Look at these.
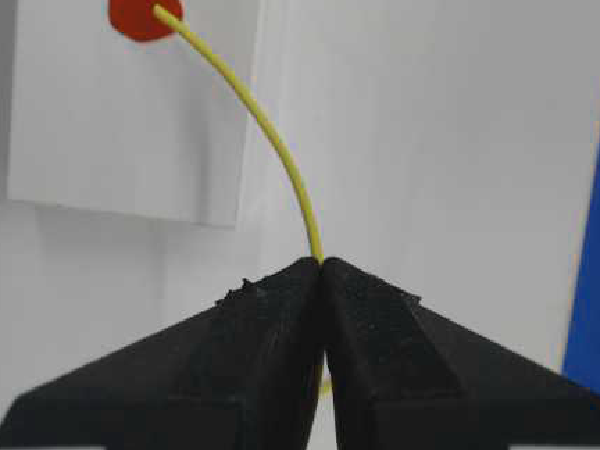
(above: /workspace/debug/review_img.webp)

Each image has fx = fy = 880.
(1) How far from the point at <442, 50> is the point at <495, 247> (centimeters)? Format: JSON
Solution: {"answer_cm": 5.3}
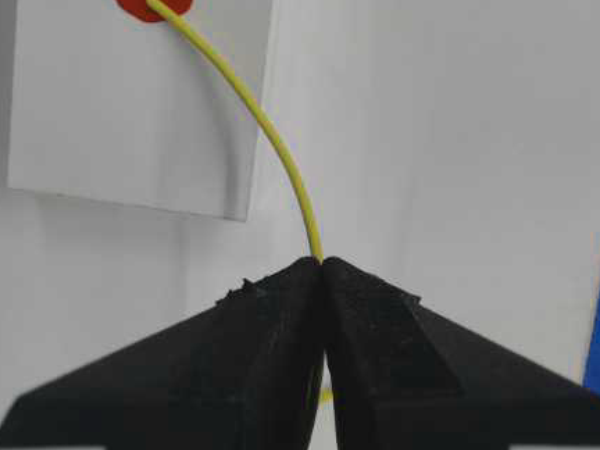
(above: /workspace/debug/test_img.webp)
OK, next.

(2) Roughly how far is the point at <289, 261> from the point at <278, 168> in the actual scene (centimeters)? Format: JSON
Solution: {"answer_cm": 2.4}
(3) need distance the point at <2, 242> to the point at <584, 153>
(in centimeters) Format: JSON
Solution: {"answer_cm": 14.5}
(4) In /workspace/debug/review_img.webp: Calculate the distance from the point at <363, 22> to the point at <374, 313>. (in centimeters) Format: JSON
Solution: {"answer_cm": 12.5}
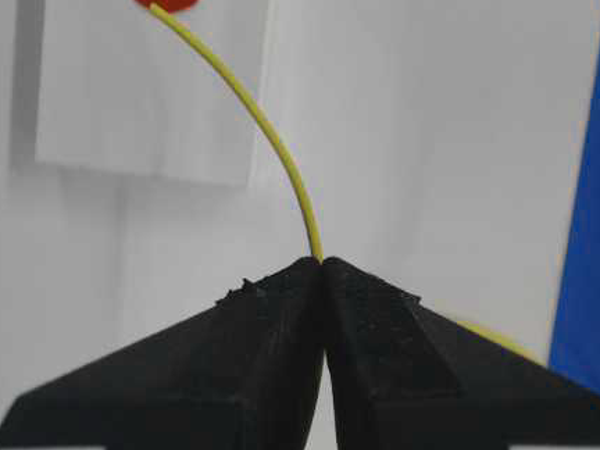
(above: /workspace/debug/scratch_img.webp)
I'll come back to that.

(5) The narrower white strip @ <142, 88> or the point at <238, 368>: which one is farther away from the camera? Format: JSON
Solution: {"answer": "narrower white strip @ <142, 88>"}
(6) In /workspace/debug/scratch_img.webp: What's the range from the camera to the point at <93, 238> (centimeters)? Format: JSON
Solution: {"answer_cm": 24.6}
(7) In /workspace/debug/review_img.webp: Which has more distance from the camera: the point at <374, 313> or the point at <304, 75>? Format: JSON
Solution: {"answer": "point at <304, 75>"}
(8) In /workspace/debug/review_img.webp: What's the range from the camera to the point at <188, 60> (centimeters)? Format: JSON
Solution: {"answer_cm": 20.3}
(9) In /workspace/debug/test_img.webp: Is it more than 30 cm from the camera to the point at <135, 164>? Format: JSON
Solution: {"answer": false}
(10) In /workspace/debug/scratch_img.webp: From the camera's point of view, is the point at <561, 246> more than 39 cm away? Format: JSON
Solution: {"answer": false}
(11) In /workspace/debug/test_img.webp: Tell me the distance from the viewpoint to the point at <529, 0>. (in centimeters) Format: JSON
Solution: {"answer_cm": 21.1}
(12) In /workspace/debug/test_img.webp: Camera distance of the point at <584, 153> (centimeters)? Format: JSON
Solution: {"answer_cm": 21.8}
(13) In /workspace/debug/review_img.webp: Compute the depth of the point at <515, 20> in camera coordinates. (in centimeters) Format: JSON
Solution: {"answer_cm": 22.3}
